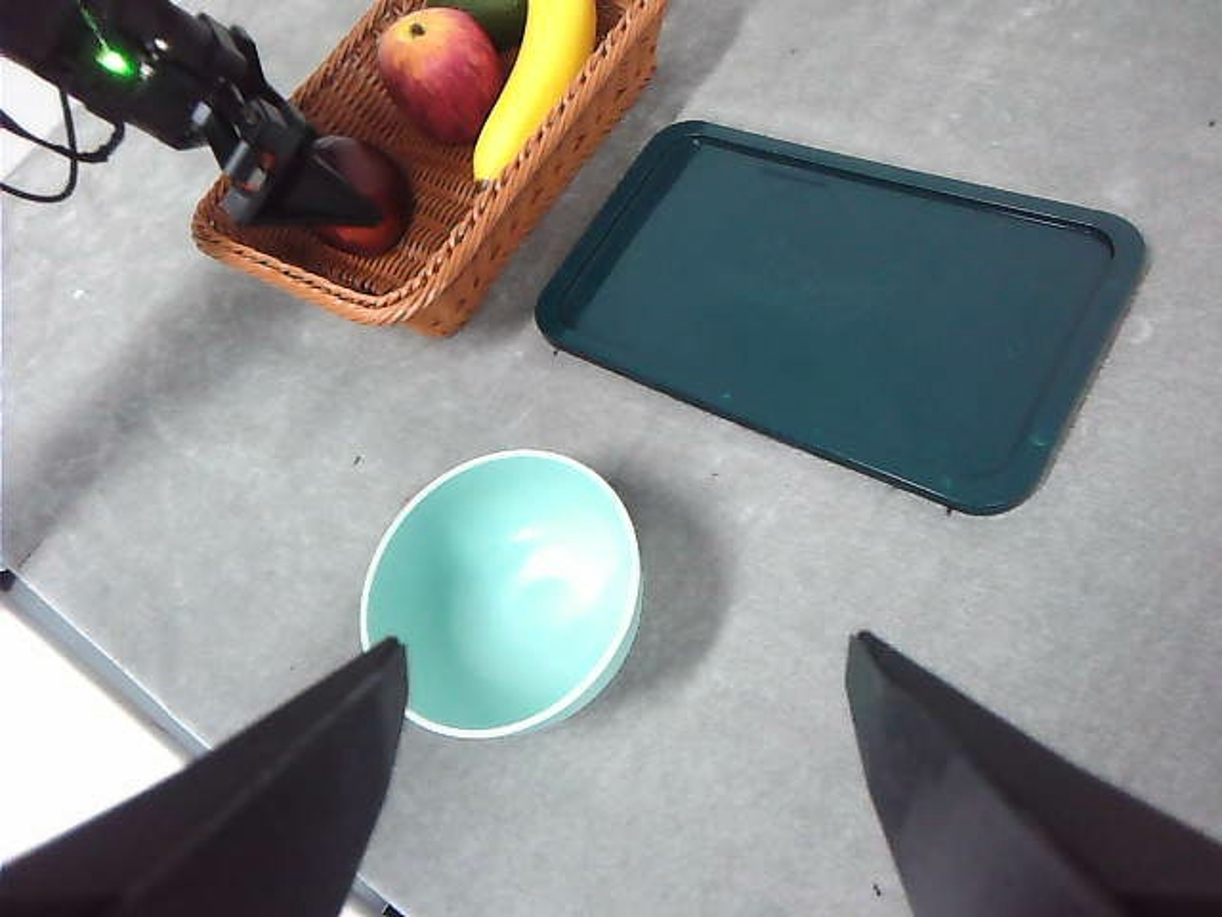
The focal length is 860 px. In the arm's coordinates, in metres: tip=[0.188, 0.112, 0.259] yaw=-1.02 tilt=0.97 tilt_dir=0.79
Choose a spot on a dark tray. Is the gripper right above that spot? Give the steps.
Dark tray: pixel (909, 325)
Where the gripper would land: (827, 870)
Offset right in the image ≈ 0.066 m
Offset up in the image ≈ 0.229 m
Image right, in the arm's axes = (cos(yaw), sin(yaw)) = (cos(-1.02), sin(-1.02)) = (0.523, -0.852)
Image up, in the arm's axes = (-sin(yaw), cos(yaw)) = (0.852, 0.523)
Move = offset right × image right + offset up × image up = 0.066 × (0.523, -0.852) + 0.229 × (0.852, 0.523) = (0.230, 0.064) m
Target = tip + move = (0.188, 0.112) + (0.230, 0.064) = (0.418, 0.176) m
Distance to move = √(0.230² + 0.064²) = 0.239 m
Lined up (within 0.02 m)? 0.239 ≥ 0.02, so no
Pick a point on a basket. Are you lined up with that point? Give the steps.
Basket: pixel (430, 281)
Where the gripper would land: (827, 870)
Offset right in the image ≈ -0.154 m
Offset up in the image ≈ 0.257 m
Image right, in the arm's axes = (cos(yaw), sin(yaw)) = (cos(-1.02), sin(-1.02)) = (0.523, -0.852)
Image up, in the arm's axes = (-sin(yaw), cos(yaw)) = (0.852, 0.523)
Move = offset right × image right + offset up × image up = -0.154 × (0.523, -0.852) + 0.257 × (0.852, 0.523) = (0.138, 0.266) m
Target = tip + move = (0.188, 0.112) + (0.138, 0.266) = (0.326, 0.378) m
Distance to move = √(0.138² + 0.266²) = 0.300 m
Lined up (within 0.02 m)? 0.300 ≥ 0.02, so no
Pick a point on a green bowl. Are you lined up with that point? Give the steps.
Green bowl: pixel (503, 577)
Where the gripper would land: (827, 870)
Offset right in the image ≈ -0.136 m
Offset up in the image ≈ 0.127 m
Image right, in the arm's axes = (cos(yaw), sin(yaw)) = (cos(-1.02), sin(-1.02)) = (0.523, -0.852)
Image up, in the arm's axes = (-sin(yaw), cos(yaw)) = (0.852, 0.523)
Move = offset right × image right + offset up × image up = -0.136 × (0.523, -0.852) + 0.127 × (0.852, 0.523) = (0.037, 0.182) m
Target = tip + move = (0.188, 0.112) + (0.037, 0.182) = (0.225, 0.294) m
Distance to move = √(0.037² + 0.182²) = 0.186 m
Lined up (within 0.02 m)? 0.186 ≥ 0.02, so no
